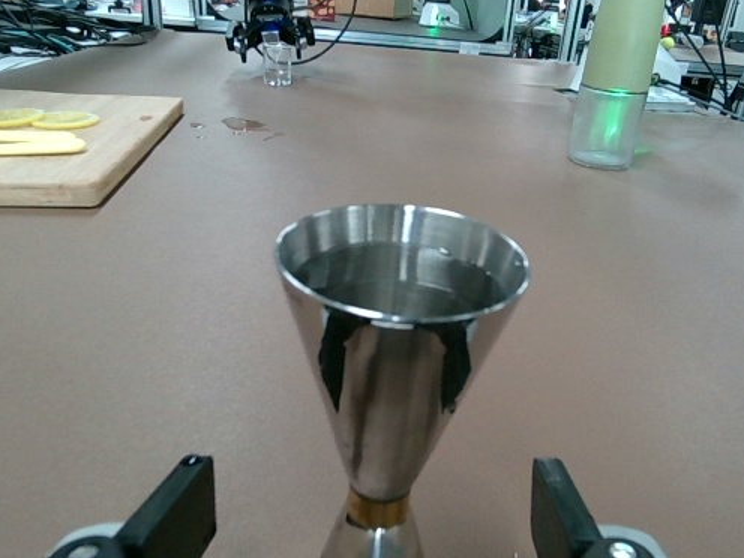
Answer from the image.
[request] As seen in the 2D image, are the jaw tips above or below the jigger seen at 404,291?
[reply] Below.
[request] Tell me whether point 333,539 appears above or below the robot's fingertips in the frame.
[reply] Below.
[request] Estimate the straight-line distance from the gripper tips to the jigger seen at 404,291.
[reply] Around 6.9 centimeters.
